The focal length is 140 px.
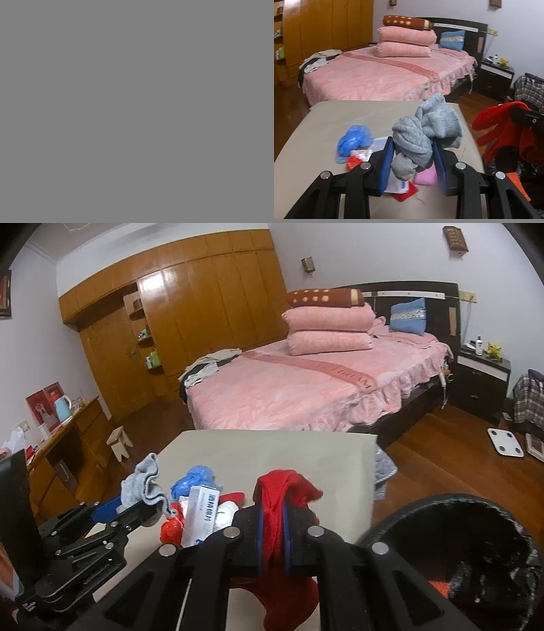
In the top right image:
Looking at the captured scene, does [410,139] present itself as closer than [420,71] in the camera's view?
Yes

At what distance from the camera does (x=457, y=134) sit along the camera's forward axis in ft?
0.356

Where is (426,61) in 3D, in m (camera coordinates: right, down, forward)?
(0.167, -0.478, 1.279)

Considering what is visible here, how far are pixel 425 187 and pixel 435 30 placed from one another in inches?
95.77

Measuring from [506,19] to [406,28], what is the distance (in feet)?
5.068

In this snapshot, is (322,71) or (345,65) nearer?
(322,71)

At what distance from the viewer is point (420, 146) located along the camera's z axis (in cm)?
10.2

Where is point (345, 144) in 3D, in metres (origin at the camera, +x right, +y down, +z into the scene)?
(-0.145, 0.078, 0.277)

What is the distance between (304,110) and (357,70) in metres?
1.112

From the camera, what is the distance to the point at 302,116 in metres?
1.307

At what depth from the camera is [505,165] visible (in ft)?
1.149

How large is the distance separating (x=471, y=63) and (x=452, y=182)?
190.2cm

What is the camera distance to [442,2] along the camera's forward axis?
179.3cm

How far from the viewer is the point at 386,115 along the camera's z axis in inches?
17.56

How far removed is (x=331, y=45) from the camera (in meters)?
2.501

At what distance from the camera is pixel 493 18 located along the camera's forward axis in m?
1.412

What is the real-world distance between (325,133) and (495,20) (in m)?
2.345

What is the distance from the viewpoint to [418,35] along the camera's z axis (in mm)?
1261

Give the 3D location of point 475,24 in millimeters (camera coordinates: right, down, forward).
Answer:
(1015, -1319, 1618)

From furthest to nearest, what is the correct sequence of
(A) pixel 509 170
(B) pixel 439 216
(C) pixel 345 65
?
(C) pixel 345 65 > (A) pixel 509 170 > (B) pixel 439 216

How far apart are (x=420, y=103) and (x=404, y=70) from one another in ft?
1.898

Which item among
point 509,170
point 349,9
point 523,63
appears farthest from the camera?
point 349,9
